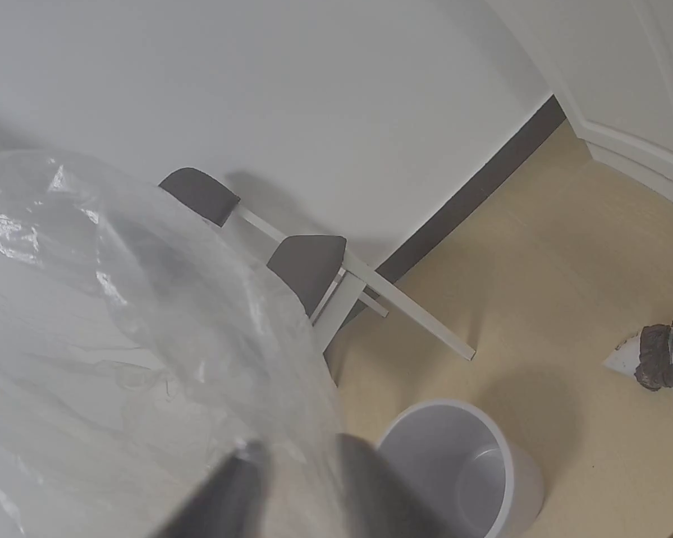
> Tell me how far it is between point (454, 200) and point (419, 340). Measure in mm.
They're about 443mm apart.
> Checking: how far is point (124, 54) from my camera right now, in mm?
It's about 557mm away.
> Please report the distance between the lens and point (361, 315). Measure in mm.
Roughly 1078mm from the viewpoint.
